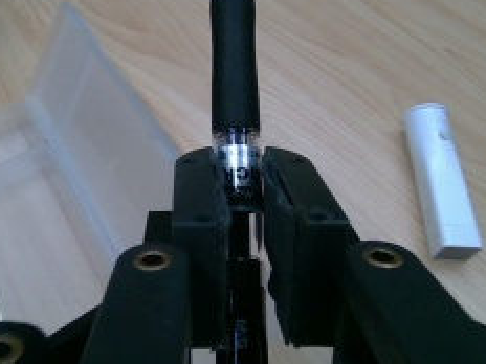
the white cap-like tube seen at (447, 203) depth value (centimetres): 23.3
